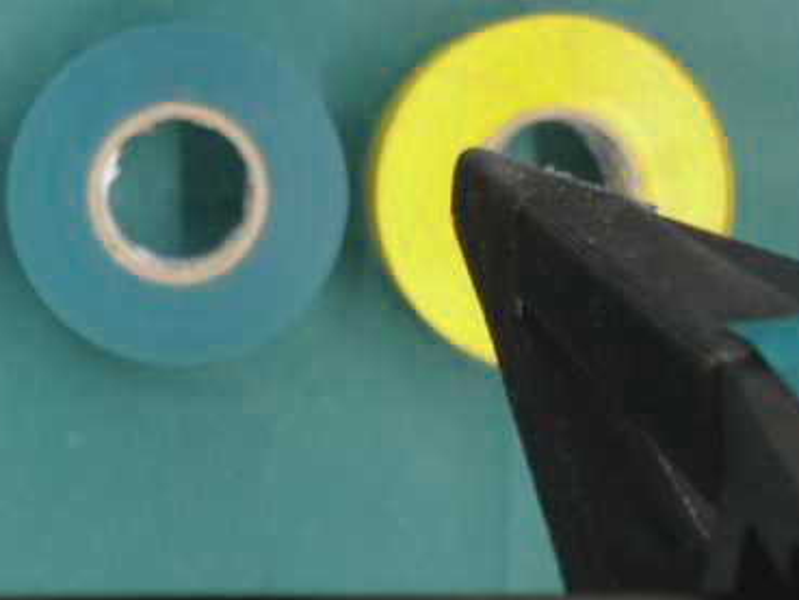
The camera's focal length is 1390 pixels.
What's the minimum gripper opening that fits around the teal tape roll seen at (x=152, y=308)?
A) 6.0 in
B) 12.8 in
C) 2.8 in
C

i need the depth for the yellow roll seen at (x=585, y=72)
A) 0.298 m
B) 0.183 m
A

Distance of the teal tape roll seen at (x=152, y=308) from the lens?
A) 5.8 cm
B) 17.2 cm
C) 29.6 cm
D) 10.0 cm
C

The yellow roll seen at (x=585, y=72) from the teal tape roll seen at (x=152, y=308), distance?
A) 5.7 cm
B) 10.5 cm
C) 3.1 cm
B

